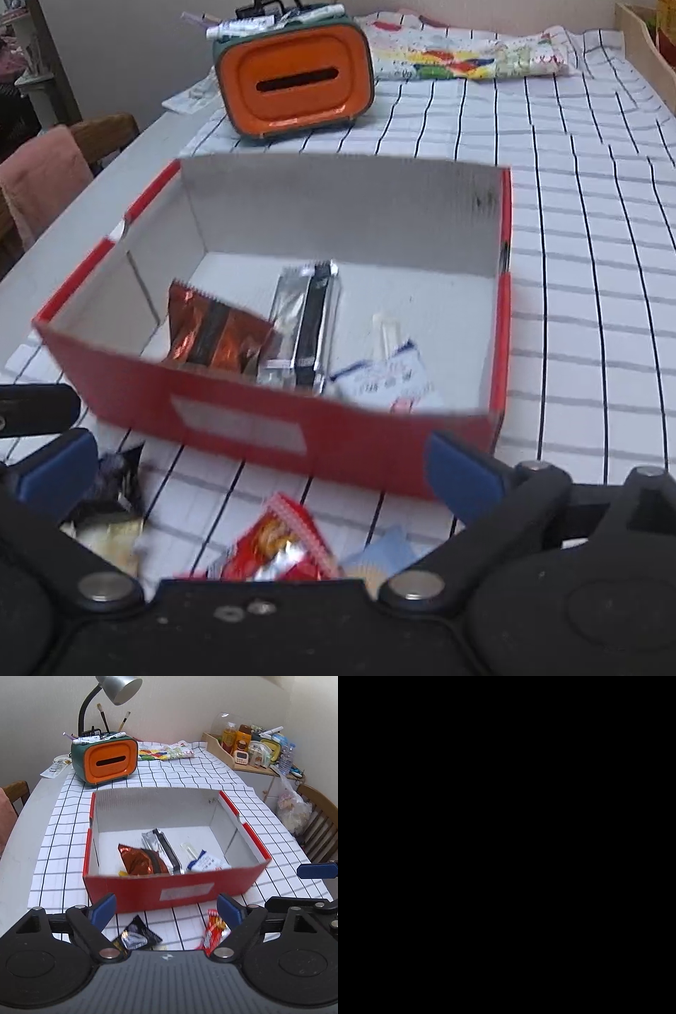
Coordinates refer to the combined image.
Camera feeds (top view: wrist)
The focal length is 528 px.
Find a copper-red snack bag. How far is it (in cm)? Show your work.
Pixel: (215, 337)
Endpoints: (167, 319), (268, 346)
Apparent size = sqrt((268 - 167)**2 + (346 - 319)**2) = 105 px
Physical size ~ 7.4 cm
Distance from the camera = focal length * physical size / apparent size = 528 * 7.4 / 105 = 37.2 cm
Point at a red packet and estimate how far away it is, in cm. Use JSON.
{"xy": [278, 545], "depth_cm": 25.2}
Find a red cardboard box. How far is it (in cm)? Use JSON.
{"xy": [274, 421], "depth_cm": 27.3}
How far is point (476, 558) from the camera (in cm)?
6.1
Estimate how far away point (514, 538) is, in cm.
6.5
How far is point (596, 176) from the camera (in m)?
0.487
